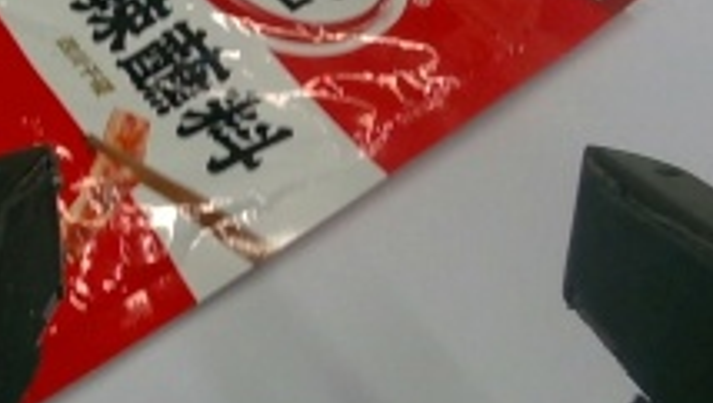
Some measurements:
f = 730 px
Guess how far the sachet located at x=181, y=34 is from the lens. 0.205 meters.
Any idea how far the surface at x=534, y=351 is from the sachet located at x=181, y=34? 0.126 meters.
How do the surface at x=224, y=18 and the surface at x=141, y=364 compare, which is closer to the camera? The surface at x=141, y=364.
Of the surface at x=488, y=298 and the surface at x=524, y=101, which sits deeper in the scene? The surface at x=524, y=101.
